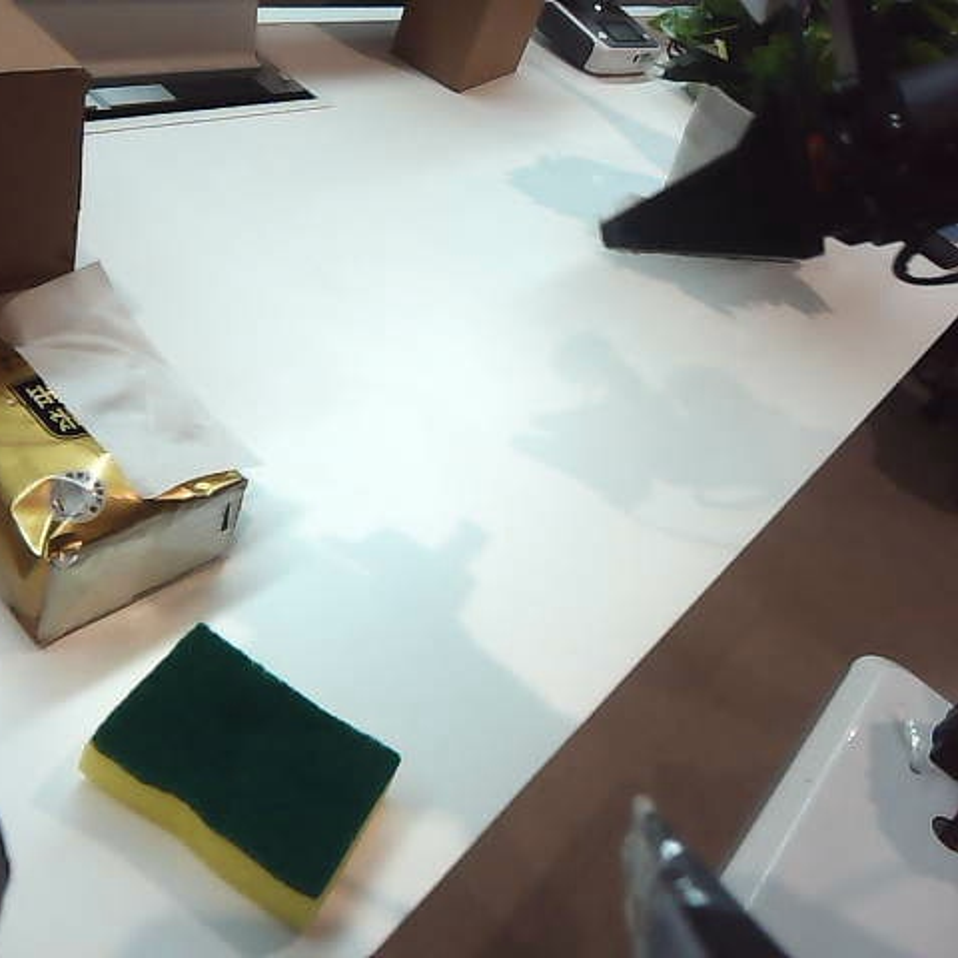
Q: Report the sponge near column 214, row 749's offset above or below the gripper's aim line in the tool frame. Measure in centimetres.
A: down 17.6 centimetres
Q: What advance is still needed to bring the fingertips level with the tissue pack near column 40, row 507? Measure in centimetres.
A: 24.4 centimetres
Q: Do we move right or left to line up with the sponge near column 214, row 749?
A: left
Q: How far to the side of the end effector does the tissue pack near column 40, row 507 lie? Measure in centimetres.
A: left 13.7 centimetres
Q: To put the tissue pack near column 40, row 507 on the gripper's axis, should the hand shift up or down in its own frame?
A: down
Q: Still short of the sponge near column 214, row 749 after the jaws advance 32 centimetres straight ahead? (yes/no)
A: no
